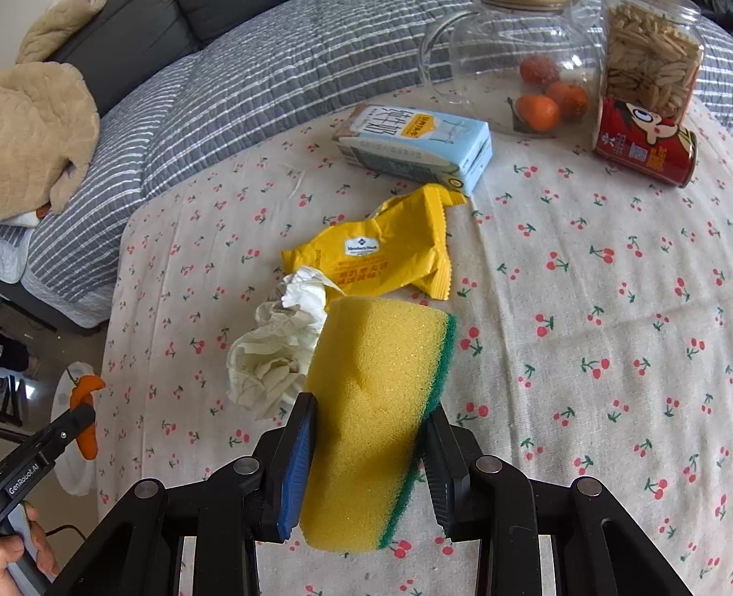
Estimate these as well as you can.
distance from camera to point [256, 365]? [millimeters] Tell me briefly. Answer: 163 millimetres from the camera.
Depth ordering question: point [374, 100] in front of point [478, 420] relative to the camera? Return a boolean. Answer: false
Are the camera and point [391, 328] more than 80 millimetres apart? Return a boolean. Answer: true
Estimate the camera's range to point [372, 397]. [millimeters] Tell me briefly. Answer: Close to 100 millimetres.
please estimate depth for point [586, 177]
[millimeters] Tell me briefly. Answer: Close to 198 millimetres.
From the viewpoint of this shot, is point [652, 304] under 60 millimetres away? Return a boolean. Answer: false
